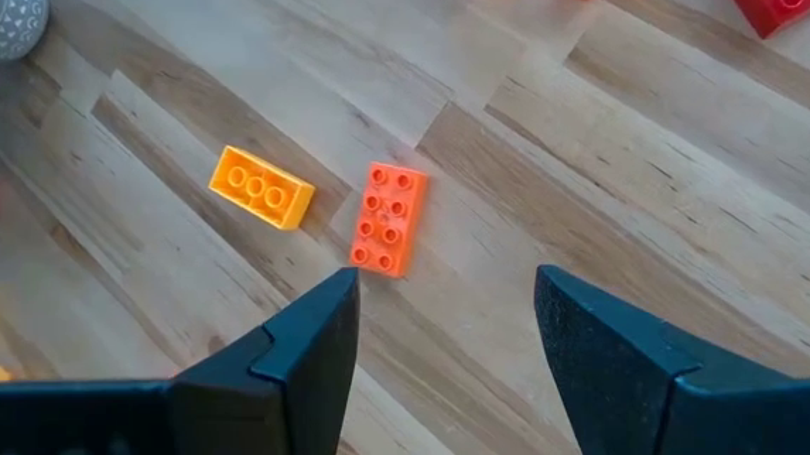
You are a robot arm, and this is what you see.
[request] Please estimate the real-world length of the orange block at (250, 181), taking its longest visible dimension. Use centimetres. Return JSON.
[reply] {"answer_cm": 7}
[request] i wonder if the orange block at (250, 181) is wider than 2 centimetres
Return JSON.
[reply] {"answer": true}
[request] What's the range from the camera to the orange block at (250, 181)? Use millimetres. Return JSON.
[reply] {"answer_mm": 298}
